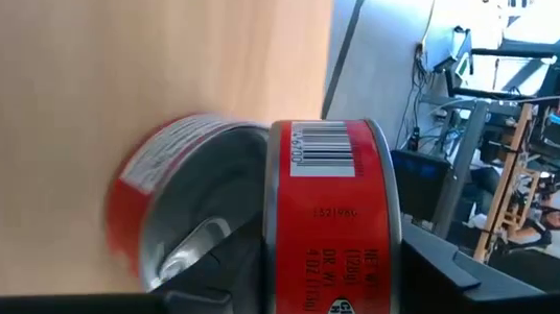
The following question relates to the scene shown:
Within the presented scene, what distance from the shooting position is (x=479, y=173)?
303.2 cm

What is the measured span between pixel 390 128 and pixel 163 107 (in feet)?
8.82

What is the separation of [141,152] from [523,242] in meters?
3.66

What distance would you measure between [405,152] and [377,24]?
1.06 m

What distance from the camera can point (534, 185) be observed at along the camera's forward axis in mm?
2696

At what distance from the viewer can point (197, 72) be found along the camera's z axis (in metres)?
0.14

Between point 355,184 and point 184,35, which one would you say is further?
point 184,35

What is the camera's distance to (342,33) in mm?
1902

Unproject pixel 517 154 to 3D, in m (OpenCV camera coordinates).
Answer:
(1.860, -0.017, 2.557)

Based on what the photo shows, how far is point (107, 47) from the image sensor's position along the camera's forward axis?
0.12 meters

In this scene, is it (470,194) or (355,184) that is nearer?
(355,184)

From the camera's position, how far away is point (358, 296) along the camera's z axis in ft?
0.26

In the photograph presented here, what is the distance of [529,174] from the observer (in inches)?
107.08

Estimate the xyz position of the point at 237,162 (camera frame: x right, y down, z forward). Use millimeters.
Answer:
(-15, 2, 127)

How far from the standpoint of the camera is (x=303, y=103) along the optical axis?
0.663 ft

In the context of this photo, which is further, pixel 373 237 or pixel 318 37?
pixel 318 37

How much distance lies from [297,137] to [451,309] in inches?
2.32

